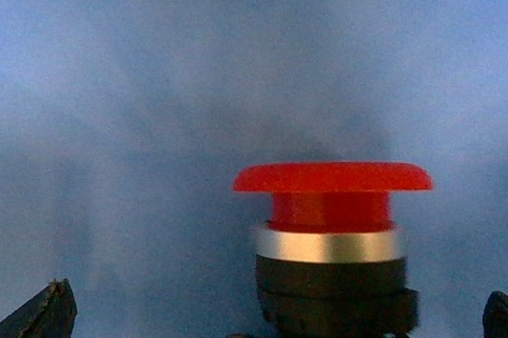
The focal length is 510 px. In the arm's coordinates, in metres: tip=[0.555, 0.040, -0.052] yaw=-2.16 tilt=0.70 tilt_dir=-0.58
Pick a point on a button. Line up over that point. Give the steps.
Button: pixel (333, 251)
Spot straight below the gripper: (269, 287)
Gap right in the picture: about 0.011 m
Gap up in the picture: about 0.007 m
Picture right, in the arm's axes = (cos(yaw), sin(yaw)) = (cos(-2.16), sin(-2.16)) = (-0.556, -0.831)
Picture up, in the arm's axes = (-sin(yaw), cos(yaw)) = (0.831, -0.556)
Move = gap right * picture right + gap up * picture up = 0.011 * (-0.556, -0.831) + 0.007 * (0.831, -0.556) = (0.000, -0.013) m
Target = tip + move = (0.555, 0.040) + (0.000, -0.013) = (0.555, 0.027) m
Length of the move = sqrt(0.000^2 + (-0.013)^2) = 0.013 m
Lined up before moving (within 0.02 m)? 0.013 < 0.02, so yes
